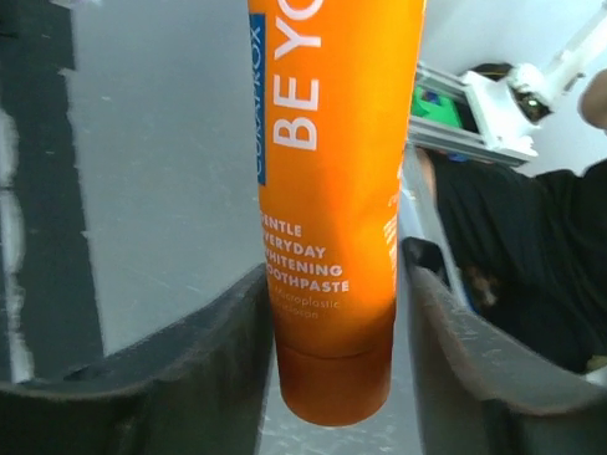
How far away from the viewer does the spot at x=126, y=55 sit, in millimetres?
510 millimeters

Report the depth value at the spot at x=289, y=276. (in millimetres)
113 millimeters

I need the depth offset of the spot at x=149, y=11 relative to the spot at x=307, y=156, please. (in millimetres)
453 millimeters

